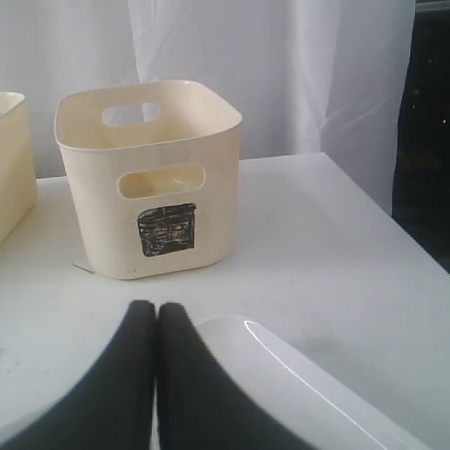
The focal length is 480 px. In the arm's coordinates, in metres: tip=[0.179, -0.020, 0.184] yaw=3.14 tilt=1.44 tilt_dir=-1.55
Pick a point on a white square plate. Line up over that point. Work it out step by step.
White square plate: pixel (303, 382)
Going straight down, the gripper lands: below the picture
Gap right in the picture ≈ 0.081 m
Gap up in the picture ≈ 0.151 m
Picture right, in the arm's axes = (cos(yaw), sin(yaw)) = (cos(3.14), sin(3.14)) = (-1.000, 0.002)
Picture up, in the arm's axes = (-sin(yaw), cos(yaw)) = (-0.002, -1.000)
Move = gap right * picture right + gap up * picture up = 0.081 * (-1.000, 0.002) + 0.151 * (-0.002, -1.000) = (-0.081, -0.151) m
Target = tip + move = (0.179, -0.020) + (-0.081, -0.151) = (0.098, -0.171) m
Distance to move = sqrt((-0.081)^2 + (-0.151)^2) = 0.171 m
Lined up before moving (within 0.02 m)? 0.171 >= 0.02, so no
